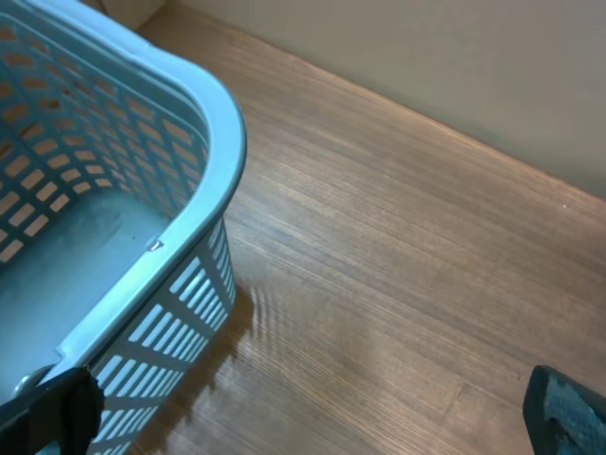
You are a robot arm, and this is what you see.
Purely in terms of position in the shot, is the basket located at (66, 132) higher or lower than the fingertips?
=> higher
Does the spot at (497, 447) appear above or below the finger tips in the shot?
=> below
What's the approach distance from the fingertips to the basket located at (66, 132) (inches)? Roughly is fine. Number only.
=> 14
